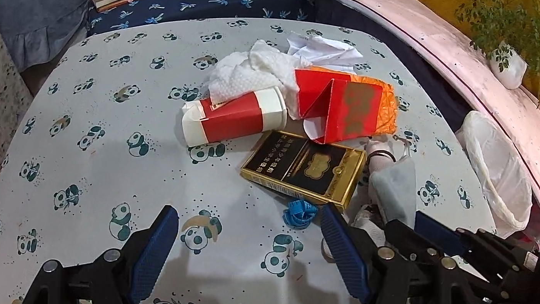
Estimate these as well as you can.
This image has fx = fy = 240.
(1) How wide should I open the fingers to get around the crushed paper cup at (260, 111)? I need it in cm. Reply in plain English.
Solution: The true width of the crushed paper cup at (260, 111) is 3.2 cm.
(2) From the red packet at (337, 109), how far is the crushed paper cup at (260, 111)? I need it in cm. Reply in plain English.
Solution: The distance separating the red packet at (337, 109) and the crushed paper cup at (260, 111) is roughly 6.3 cm.
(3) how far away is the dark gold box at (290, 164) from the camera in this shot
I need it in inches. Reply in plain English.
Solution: In camera coordinates, the dark gold box at (290, 164) has a depth of 7.4 in.
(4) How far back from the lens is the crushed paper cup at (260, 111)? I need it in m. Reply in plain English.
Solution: From the viewpoint of this photo, the crushed paper cup at (260, 111) is 0.185 m away.
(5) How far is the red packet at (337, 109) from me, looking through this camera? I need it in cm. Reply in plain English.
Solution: Measured from the camera, the red packet at (337, 109) is 18.2 cm away.
